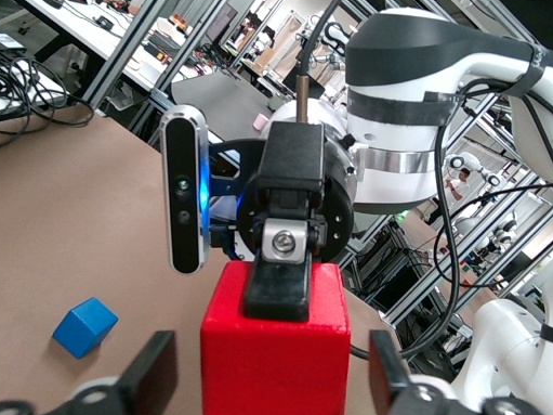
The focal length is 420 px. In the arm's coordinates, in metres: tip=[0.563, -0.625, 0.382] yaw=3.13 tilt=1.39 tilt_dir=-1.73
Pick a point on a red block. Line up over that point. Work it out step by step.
Red block: at (275, 375)
Going straight down, the gripper lands at: (272, 346)
Offset right in the image ~ -0.005 m
Offset up in the image ~ -0.027 m
Image right, in the arm's axes = (cos(yaw), sin(yaw)) = (cos(3.13), sin(3.13)) = (-1.000, 0.012)
Image up, in the arm's axes = (-sin(yaw), cos(yaw)) = (-0.012, -1.000)
Move = offset right * image right + offset up * image up = -0.005 * (-1.000, 0.012) + (-0.027) * (-0.012, -1.000) = (0.005, 0.027) m
New position = tip + move = (0.563, -0.625) + (0.005, 0.027) = (0.568, -0.598) m
Distance to move = sqrt(0.005**2 + 0.027**2) = 0.027 m
Lined up to begin with (within 0.02 m)? 0.027 >= 0.02, so no
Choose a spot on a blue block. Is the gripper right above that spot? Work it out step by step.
Blue block: at (90, 321)
Going straight down, the gripper lands at: (272, 346)
Offset right in the image ~ -0.069 m
Offset up in the image ~ 0.301 m
Image right, in the arm's axes = (cos(yaw), sin(yaw)) = (cos(3.13), sin(3.13)) = (-1.000, 0.012)
Image up, in the arm's axes = (-sin(yaw), cos(yaw)) = (-0.012, -1.000)
Move = offset right * image right + offset up * image up = -0.069 * (-1.000, 0.012) + 0.301 * (-0.012, -1.000) = (0.065, -0.302) m
New position = tip + move = (0.563, -0.625) + (0.065, -0.302) = (0.628, -0.927) m
Distance to move = sqrt(0.065**2 + (-0.302)**2) = 0.309 m
Lined up (within 0.02 m)? 0.309 >= 0.02, so no
